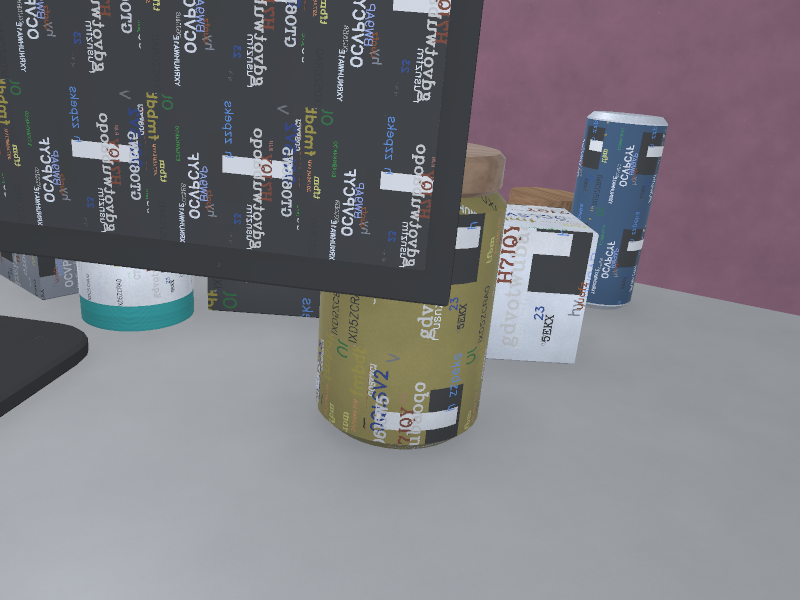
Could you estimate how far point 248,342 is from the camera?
0.359 m

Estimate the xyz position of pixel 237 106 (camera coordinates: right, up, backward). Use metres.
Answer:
(-0.051, 0.060, -0.201)

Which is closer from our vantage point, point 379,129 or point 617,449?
point 379,129

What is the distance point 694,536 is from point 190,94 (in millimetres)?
230

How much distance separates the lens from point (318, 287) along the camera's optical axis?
8.58 inches

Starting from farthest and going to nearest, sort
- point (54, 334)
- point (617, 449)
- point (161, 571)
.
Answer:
point (54, 334) → point (617, 449) → point (161, 571)

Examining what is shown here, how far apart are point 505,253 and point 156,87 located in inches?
7.77

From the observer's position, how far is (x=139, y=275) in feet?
1.149

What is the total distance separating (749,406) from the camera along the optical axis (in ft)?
1.098

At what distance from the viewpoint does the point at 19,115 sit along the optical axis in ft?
0.695

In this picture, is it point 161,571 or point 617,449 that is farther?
point 617,449

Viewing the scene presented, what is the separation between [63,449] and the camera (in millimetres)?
250

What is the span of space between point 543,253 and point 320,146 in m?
0.176

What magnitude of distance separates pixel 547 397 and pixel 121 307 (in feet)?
0.767

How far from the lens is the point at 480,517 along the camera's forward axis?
0.232 m

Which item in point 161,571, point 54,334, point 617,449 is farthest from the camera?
point 54,334

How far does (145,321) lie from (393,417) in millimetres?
177

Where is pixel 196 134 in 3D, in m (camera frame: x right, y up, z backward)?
(-0.065, 0.053, -0.206)

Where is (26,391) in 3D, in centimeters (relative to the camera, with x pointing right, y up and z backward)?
(-16.2, -4.0, -27.9)

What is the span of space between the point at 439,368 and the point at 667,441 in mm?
120

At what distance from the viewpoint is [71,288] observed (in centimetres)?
40.3

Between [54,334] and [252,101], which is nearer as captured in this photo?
[252,101]

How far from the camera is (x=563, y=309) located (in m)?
0.355
